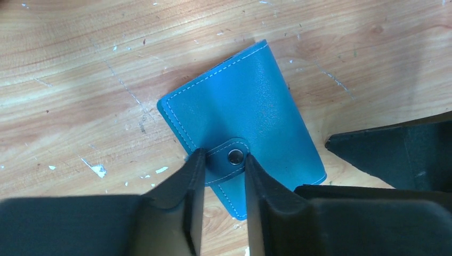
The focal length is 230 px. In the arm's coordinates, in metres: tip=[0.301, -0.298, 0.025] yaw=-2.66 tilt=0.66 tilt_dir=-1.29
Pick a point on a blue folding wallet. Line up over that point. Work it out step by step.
Blue folding wallet: at (231, 111)
Spot straight below the gripper: (228, 158)
Offset right in the picture: about 0.001 m
Offset up in the picture: about 0.031 m
Picture right, in the arm's axes = (cos(yaw), sin(yaw)) = (cos(-2.66), sin(-2.66)) = (-0.886, -0.463)
Picture up, in the arm's axes = (-sin(yaw), cos(yaw)) = (0.463, -0.886)
Move = offset right * picture right + offset up * picture up = 0.001 * (-0.886, -0.463) + 0.031 * (0.463, -0.886) = (0.013, -0.028) m
New position = tip + move = (0.301, -0.298) + (0.013, -0.028) = (0.314, -0.326) m
Distance to move = sqrt(0.013^2 + (-0.028)^2) = 0.031 m
Already lined up (within 0.02 m)? 0.031 >= 0.02, so no
